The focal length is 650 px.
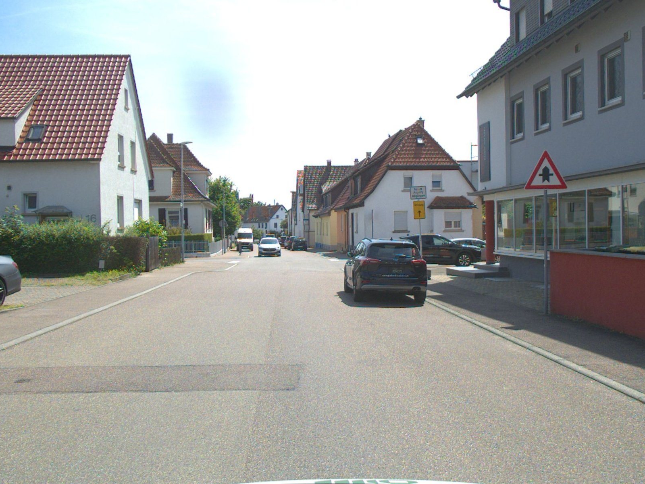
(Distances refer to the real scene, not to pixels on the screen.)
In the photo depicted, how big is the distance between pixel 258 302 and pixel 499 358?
316 inches

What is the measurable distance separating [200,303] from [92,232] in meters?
10.6

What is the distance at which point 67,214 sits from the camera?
2658 cm

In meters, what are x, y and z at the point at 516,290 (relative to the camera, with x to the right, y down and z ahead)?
(5.11, 1.22, 17.10)

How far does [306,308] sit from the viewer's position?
14338 mm

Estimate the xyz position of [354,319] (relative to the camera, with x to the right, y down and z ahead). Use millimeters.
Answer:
(619, 1418, 12481)

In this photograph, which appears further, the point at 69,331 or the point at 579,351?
the point at 69,331

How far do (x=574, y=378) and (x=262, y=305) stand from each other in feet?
29.3

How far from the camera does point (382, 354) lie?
885 cm

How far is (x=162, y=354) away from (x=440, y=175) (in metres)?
40.4

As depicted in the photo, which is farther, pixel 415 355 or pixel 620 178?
pixel 620 178

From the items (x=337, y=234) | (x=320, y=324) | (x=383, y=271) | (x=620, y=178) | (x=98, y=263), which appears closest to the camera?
(x=320, y=324)

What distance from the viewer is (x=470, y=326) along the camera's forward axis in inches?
459

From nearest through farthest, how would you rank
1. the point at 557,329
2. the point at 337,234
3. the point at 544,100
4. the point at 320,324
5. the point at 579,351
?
1. the point at 579,351
2. the point at 557,329
3. the point at 320,324
4. the point at 544,100
5. the point at 337,234

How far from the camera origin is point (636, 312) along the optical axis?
9688 millimetres

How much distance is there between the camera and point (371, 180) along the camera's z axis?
168ft

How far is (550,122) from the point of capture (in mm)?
18925

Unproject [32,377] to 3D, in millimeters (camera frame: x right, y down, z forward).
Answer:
(-3296, 1464, 7461)

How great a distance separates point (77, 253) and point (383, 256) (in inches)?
541

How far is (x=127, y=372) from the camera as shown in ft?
25.1

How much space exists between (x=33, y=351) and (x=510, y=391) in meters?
6.58

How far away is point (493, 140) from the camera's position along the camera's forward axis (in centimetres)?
2314

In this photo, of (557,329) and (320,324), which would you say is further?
(320,324)
